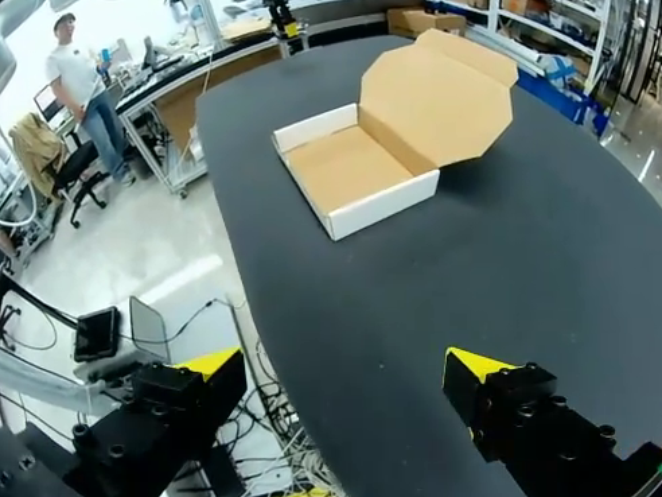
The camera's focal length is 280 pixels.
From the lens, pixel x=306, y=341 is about 10.3 in away.
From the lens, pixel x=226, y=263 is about 49.6 in away.
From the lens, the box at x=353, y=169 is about 14.9 in away.
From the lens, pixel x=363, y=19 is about 68.9 in away.
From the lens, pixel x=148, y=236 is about 58.4 in away.
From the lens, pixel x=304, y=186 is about 13.3 in away.
